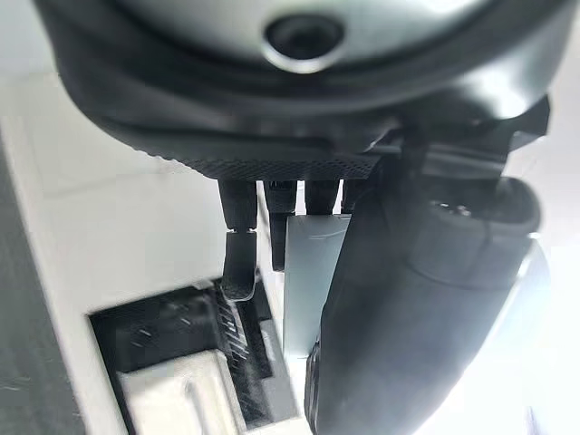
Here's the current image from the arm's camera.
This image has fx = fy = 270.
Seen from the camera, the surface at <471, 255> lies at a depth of 55 mm.
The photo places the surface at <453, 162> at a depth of 53 mm.
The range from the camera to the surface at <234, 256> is 150 mm.
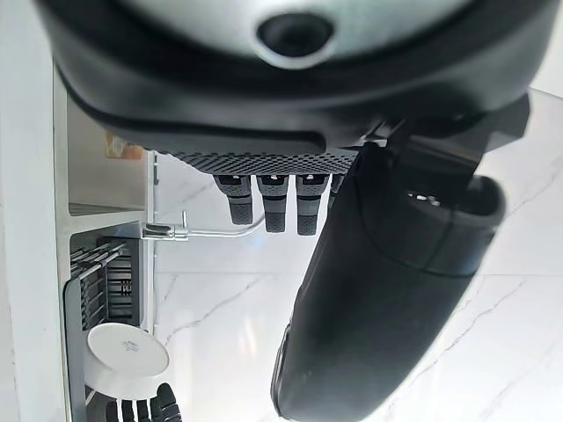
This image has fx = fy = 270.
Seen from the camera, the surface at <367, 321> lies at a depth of 72 mm.
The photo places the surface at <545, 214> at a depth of 962 mm.
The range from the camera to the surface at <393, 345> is 73 mm.
